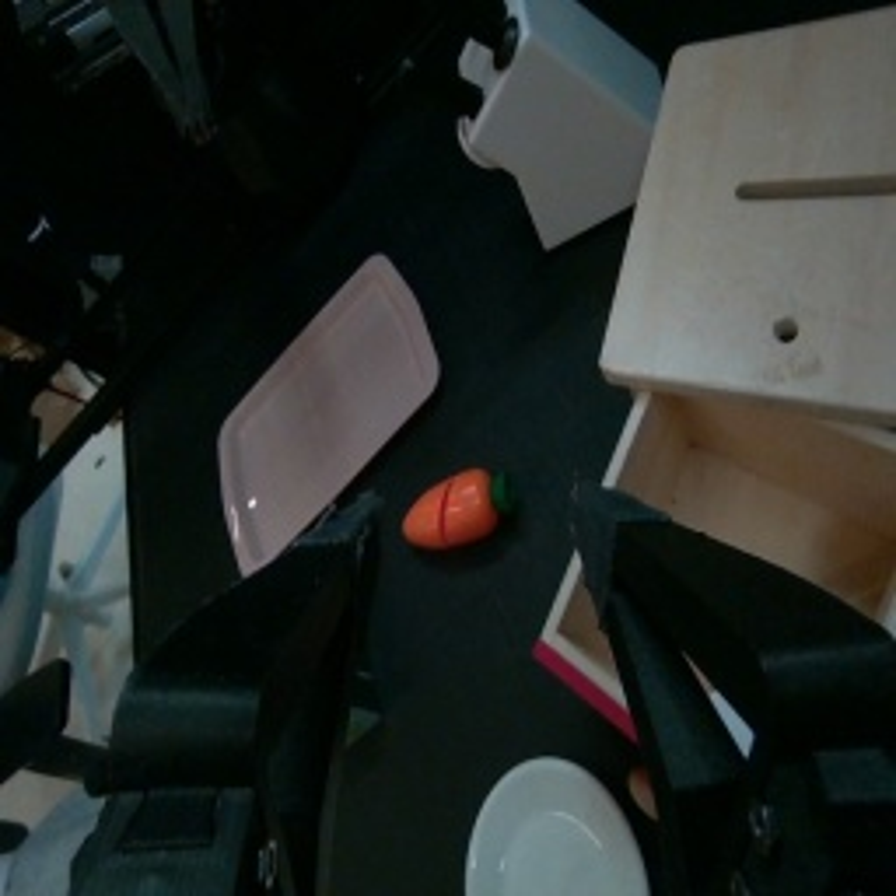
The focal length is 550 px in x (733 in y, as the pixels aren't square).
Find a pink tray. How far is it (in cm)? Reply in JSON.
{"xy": [323, 411], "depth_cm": 48.9}
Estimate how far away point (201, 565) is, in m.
0.51
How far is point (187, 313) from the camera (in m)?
0.66
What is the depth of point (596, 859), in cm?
28.0
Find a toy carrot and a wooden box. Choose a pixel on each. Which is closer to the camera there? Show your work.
Toy carrot: pixel (456, 512), depth ≈ 35.5 cm
Wooden box: pixel (778, 246), depth ≈ 22.8 cm
Compare the depths: 22.8 < 35.5
Answer: wooden box
